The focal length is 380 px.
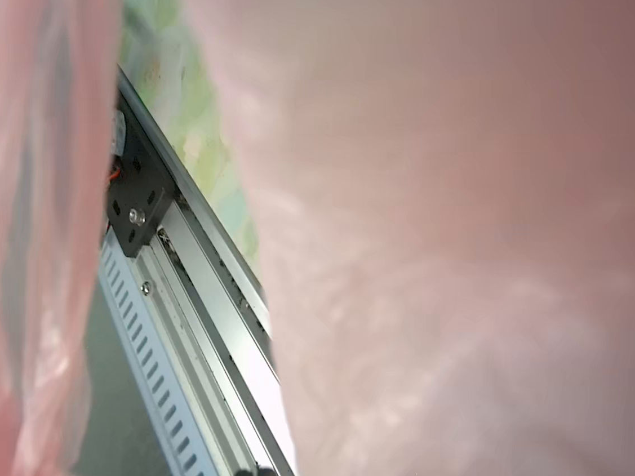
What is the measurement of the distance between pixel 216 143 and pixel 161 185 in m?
0.05

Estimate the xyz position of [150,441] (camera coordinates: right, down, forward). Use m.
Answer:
(-0.120, 0.137, 0.247)

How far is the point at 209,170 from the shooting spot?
0.24m

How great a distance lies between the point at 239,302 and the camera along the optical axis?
219 mm

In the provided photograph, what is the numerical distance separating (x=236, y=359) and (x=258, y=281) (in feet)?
0.15

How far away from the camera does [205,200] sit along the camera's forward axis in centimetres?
24.4

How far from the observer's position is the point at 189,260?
0.25m

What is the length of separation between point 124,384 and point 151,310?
6.7cm

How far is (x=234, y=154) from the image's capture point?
0.23 meters

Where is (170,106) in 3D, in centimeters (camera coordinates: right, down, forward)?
(-11.1, -9.1, 27.7)

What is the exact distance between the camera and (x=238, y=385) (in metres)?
0.21

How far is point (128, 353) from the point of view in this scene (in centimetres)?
27.4

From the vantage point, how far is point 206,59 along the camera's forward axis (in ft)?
0.84

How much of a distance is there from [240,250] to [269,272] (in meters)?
0.03

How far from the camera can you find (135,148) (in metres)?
0.28

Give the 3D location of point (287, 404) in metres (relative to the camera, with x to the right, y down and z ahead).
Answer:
(-0.016, 0.080, 0.188)
